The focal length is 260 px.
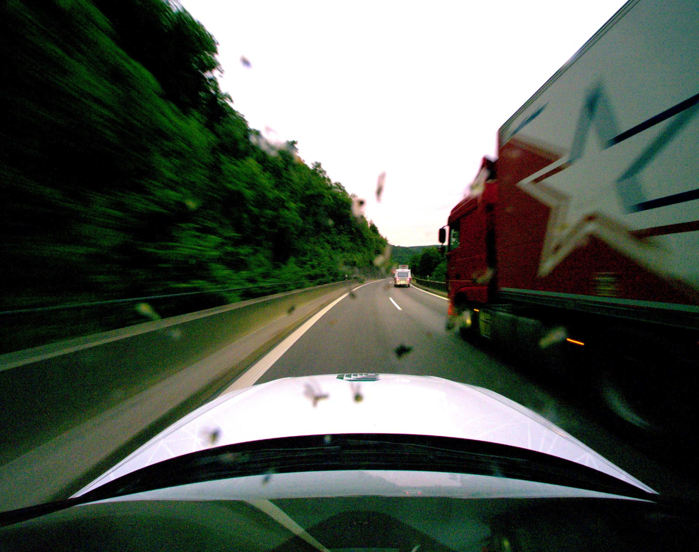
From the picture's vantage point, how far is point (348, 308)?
39.7 ft

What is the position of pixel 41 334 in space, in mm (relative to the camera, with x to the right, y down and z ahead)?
(-8880, 1687, 7427)

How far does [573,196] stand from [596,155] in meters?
0.42

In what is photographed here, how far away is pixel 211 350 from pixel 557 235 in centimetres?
548

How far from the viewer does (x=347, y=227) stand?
55.0 metres

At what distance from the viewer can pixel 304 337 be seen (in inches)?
252

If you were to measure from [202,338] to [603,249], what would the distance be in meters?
5.47

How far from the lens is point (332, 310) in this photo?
1133cm

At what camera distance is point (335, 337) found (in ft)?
21.3

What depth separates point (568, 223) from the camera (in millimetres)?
2977

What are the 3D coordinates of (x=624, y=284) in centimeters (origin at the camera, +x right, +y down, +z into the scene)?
(244, 9, 237)

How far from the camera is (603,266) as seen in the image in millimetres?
2555

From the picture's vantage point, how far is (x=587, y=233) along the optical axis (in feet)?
8.98

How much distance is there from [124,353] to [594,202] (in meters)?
5.28

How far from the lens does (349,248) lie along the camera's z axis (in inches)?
2088

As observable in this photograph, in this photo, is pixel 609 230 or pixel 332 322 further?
pixel 332 322

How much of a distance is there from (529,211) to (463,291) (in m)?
2.74

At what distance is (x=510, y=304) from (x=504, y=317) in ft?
0.72

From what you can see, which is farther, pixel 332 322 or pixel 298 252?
pixel 298 252

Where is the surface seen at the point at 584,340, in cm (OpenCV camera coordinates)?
(246, 70, 280)

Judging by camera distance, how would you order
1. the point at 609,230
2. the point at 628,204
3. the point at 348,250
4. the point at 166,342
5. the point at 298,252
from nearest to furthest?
the point at 628,204 → the point at 609,230 → the point at 166,342 → the point at 298,252 → the point at 348,250

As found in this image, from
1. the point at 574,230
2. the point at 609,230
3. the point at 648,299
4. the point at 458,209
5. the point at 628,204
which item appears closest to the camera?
the point at 648,299

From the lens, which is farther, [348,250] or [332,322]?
[348,250]
